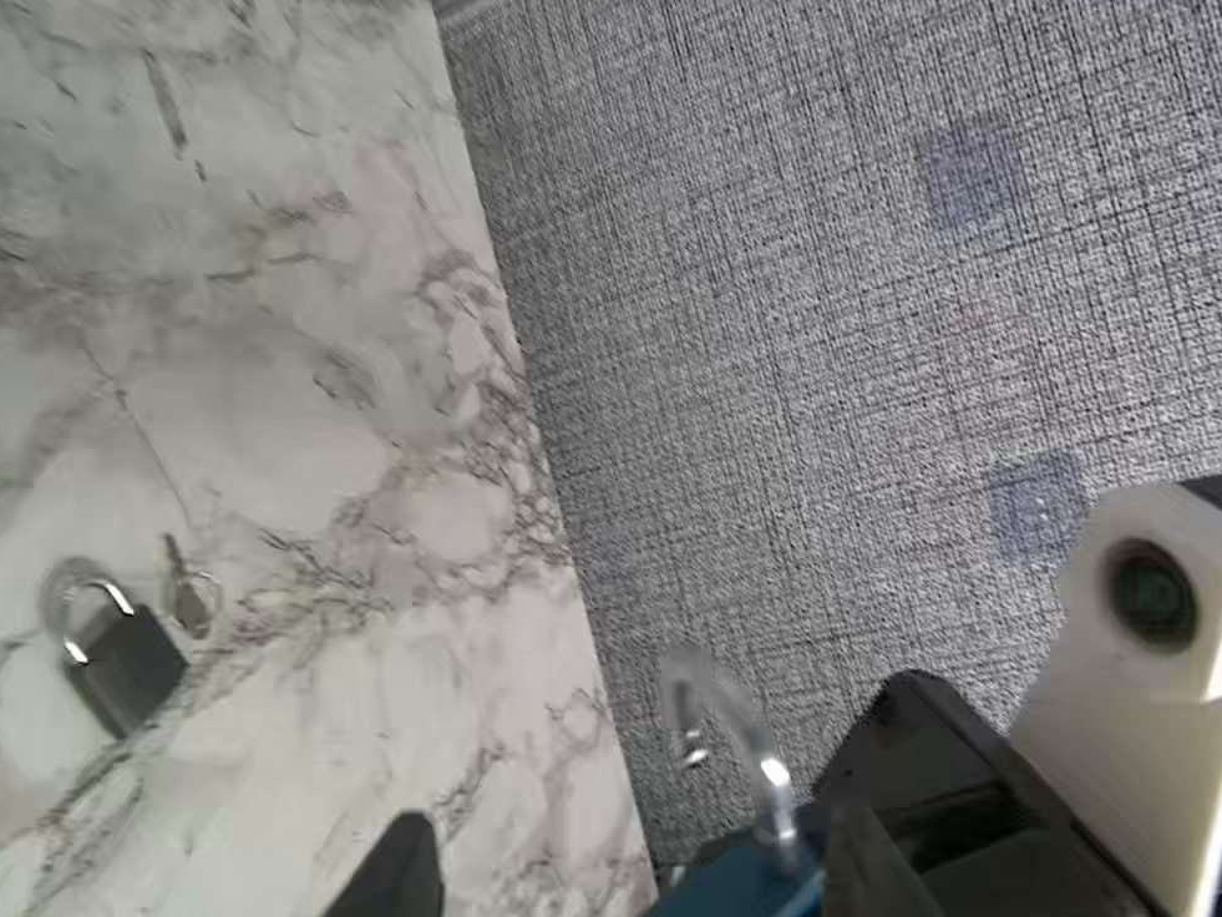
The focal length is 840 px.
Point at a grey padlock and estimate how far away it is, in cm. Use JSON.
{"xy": [122, 662], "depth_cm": 28.2}
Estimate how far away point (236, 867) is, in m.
0.31
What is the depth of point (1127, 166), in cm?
57.4
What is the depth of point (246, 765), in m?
0.33
